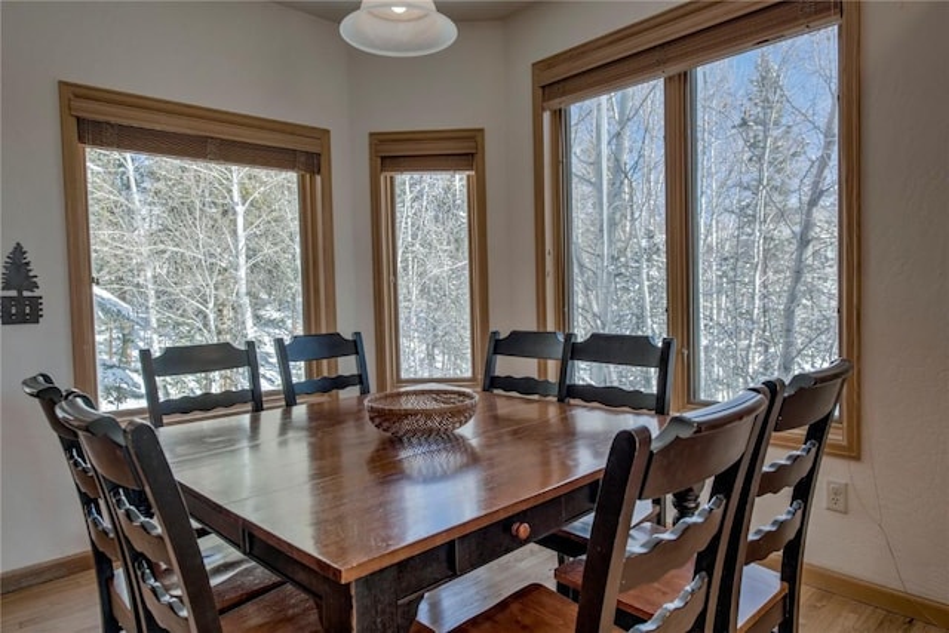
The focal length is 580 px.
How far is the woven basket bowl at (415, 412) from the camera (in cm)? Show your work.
Opposite edges: (366, 413), (476, 410)
Actual size ≈ 30.0 cm
Apparent size = sqrt((476 - 366)^2 + (413 - 410)^2) = 110 px
Distance = focal length * actual size / apparent size = 580 * 30.0 / 110 = 158.2 cm
